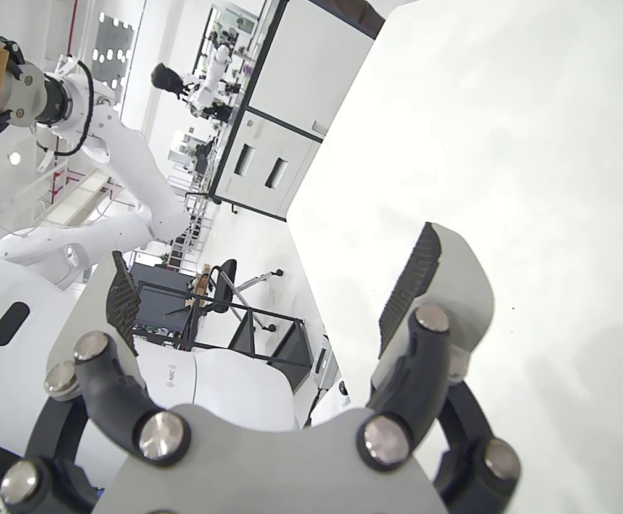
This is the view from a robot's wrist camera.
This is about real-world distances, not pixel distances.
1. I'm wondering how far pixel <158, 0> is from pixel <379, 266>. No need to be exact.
My estimate is 698 cm.
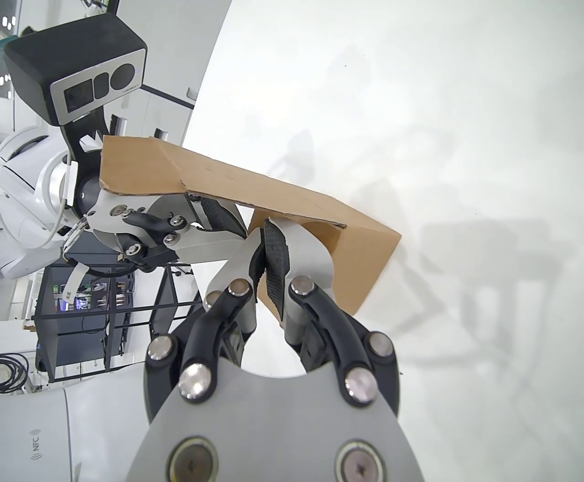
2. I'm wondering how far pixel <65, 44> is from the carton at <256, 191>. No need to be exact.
My estimate is 12 cm.
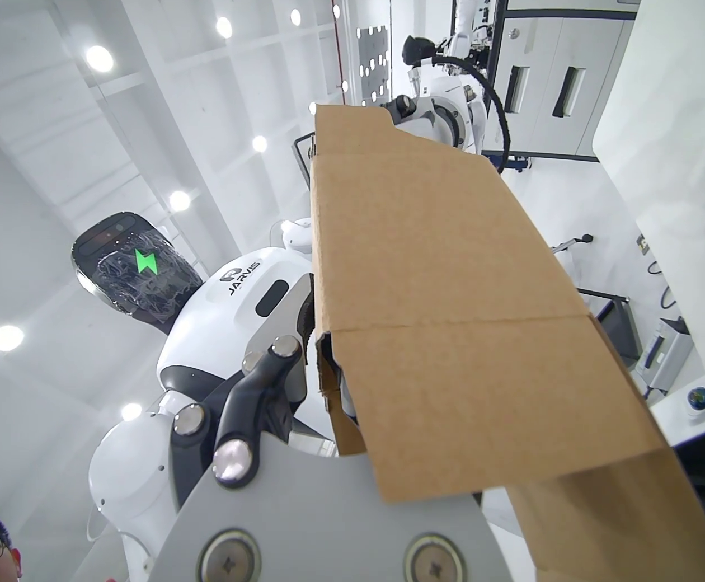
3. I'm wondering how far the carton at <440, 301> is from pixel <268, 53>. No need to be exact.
My estimate is 607 cm.
